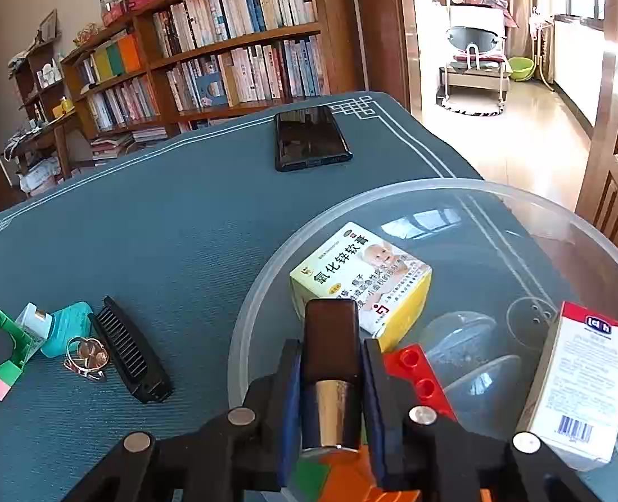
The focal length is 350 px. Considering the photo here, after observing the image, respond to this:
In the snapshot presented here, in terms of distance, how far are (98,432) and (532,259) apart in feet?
0.959

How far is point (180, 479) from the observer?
0.061m

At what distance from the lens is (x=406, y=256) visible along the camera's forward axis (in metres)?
0.154

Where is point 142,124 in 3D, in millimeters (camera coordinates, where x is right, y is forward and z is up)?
(-789, 1420, 597)

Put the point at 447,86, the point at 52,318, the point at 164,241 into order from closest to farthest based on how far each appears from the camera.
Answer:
the point at 52,318
the point at 164,241
the point at 447,86

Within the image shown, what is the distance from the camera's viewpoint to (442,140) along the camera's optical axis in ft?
1.118

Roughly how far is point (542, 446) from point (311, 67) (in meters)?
1.121

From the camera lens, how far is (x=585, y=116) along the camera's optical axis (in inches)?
81.29

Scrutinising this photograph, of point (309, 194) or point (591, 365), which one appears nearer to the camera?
point (591, 365)

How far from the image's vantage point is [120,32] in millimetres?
1192

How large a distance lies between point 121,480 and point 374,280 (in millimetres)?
122

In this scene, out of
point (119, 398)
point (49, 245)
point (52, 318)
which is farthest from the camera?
point (49, 245)

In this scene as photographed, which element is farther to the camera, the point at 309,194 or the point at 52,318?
the point at 309,194

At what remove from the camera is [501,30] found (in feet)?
9.761

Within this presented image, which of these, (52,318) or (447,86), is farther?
(447,86)

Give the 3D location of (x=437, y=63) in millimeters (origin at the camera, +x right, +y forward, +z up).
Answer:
(1096, 2555, 1651)

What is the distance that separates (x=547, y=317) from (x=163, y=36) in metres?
1.505

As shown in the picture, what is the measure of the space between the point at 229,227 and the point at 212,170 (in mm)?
127

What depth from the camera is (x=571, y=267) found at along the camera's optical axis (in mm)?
165

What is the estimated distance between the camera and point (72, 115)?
1.567m

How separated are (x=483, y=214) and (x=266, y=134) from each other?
30.9cm

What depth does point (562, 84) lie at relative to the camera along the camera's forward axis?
271.7 centimetres

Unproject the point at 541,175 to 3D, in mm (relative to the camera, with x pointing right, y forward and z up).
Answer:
(1318, 1622, 449)
